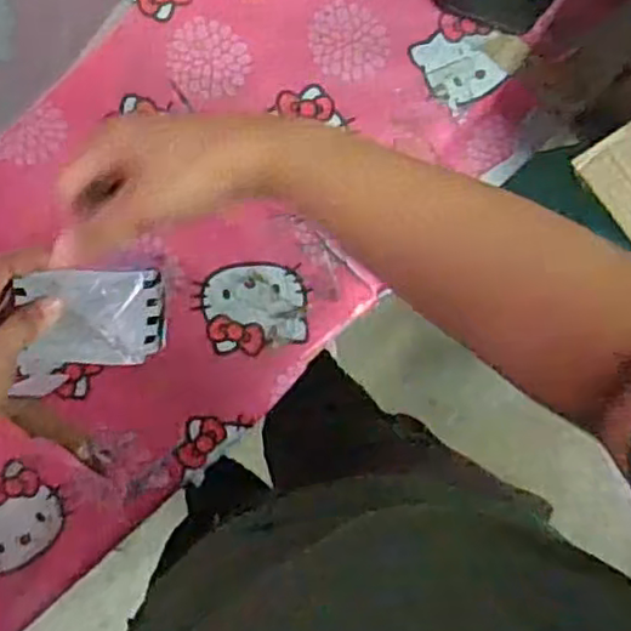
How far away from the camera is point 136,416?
2.013ft

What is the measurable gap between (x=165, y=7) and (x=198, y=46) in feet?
0.134

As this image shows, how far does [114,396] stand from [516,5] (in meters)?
0.445

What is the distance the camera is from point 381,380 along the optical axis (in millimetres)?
1422

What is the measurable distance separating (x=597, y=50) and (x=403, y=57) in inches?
6.70

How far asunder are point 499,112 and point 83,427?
41.8 centimetres

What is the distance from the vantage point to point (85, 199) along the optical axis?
41.7cm

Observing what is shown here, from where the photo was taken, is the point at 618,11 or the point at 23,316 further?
the point at 618,11

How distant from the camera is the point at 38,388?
0.595 m

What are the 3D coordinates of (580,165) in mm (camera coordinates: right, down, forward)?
(182, -107, 555)

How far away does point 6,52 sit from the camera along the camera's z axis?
0.568m

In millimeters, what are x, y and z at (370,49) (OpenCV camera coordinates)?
(45, -216, 611)

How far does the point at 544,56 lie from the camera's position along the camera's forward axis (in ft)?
2.067

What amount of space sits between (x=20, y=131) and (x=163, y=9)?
150mm

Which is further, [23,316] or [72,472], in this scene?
[72,472]

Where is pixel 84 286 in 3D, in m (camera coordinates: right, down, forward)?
(-0.142, -0.018, 0.462)

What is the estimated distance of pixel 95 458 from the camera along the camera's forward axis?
0.609 meters

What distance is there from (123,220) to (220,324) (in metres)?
0.232

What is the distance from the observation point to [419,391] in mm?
1416

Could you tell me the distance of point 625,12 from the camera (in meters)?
0.655
